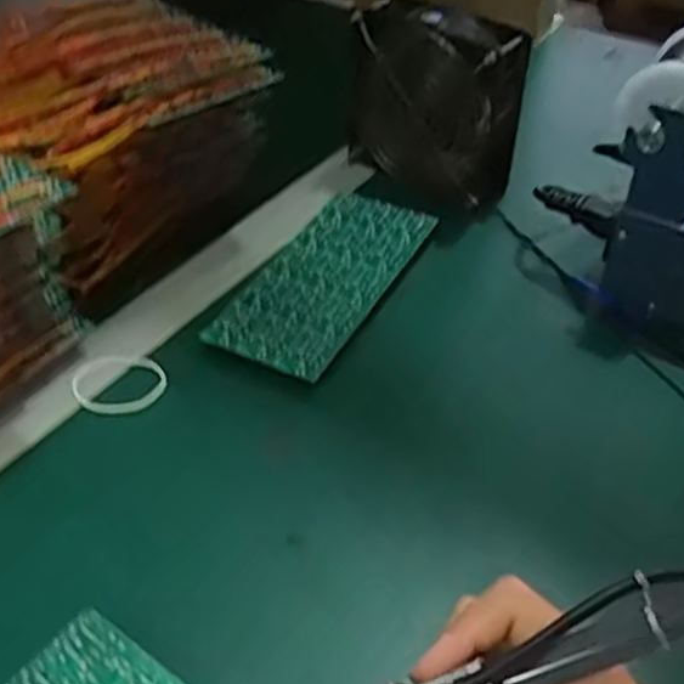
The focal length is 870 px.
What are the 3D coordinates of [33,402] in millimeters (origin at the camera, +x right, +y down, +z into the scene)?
(-171, 34, 475)

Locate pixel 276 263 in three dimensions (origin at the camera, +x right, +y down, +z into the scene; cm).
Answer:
(-4.2, -5.0, 55.3)

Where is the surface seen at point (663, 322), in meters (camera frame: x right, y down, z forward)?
(0.191, -0.011, 0.519)

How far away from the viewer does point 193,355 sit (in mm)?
501

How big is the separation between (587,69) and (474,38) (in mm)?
234

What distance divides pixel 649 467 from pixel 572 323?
99 millimetres

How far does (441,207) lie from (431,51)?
10.7 centimetres

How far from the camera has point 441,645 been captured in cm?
28.5

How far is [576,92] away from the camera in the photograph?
780 millimetres

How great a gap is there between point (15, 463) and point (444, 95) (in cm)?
34.6

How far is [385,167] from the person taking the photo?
628mm

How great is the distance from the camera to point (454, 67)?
54.7 cm

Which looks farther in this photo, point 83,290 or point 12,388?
point 83,290

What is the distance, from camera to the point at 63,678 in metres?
0.349

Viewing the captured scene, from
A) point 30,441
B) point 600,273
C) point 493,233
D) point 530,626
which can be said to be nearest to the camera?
point 530,626

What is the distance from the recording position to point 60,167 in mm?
455

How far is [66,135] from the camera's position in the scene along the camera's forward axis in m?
0.457

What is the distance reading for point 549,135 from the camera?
2.820 feet

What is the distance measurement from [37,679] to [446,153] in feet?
1.346

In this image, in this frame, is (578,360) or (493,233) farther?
(493,233)

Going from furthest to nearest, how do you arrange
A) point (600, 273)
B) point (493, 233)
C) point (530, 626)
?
point (493, 233)
point (600, 273)
point (530, 626)

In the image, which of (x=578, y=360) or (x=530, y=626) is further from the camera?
(x=578, y=360)

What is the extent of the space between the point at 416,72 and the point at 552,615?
0.388 meters
